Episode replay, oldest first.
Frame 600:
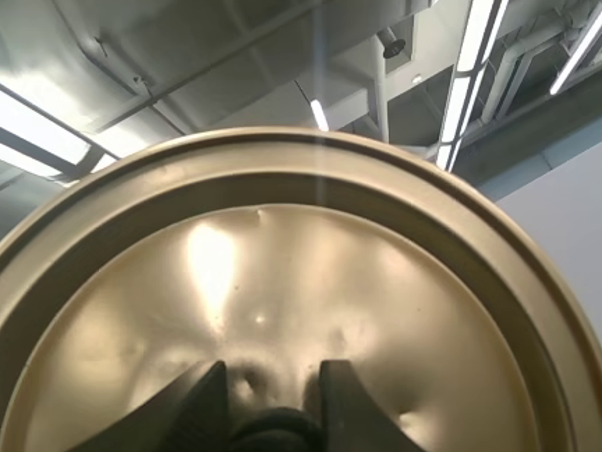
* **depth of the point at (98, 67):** 1.67 m
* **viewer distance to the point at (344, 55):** 2.30 m
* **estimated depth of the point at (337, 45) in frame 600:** 2.02 m
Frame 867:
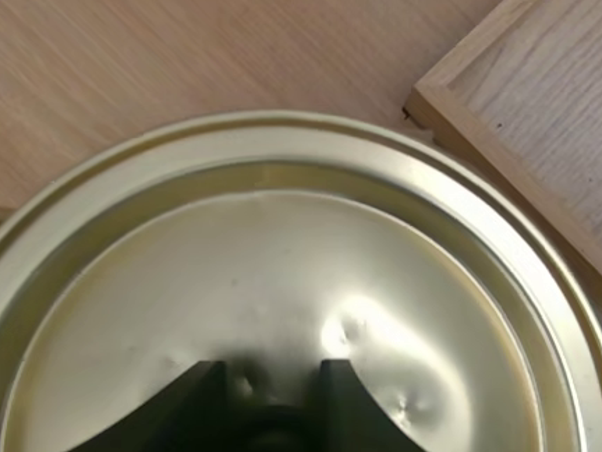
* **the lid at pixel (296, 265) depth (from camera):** 0.14 m
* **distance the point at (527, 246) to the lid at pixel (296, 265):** 0.06 m
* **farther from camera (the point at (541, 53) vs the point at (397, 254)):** the point at (541, 53)
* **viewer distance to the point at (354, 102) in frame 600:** 2.75 m
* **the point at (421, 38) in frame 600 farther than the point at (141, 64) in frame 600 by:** 0.79 m
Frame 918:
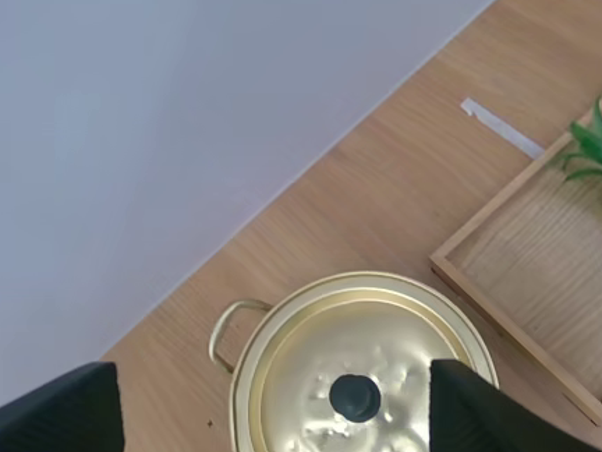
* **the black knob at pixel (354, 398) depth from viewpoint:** 0.30 m
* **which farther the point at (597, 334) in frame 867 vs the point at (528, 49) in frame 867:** the point at (528, 49) in frame 867
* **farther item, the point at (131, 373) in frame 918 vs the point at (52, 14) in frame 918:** the point at (131, 373) in frame 918
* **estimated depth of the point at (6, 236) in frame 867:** 0.13 m
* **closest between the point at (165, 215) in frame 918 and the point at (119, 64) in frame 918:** the point at (119, 64) in frame 918
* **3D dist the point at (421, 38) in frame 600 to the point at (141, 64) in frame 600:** 1.37 m
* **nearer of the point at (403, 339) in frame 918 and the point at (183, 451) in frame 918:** the point at (403, 339) in frame 918
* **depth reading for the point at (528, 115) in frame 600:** 3.62 m
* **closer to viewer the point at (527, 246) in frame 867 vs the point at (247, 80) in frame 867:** the point at (527, 246) in frame 867
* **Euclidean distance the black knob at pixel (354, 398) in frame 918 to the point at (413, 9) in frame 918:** 0.32 m
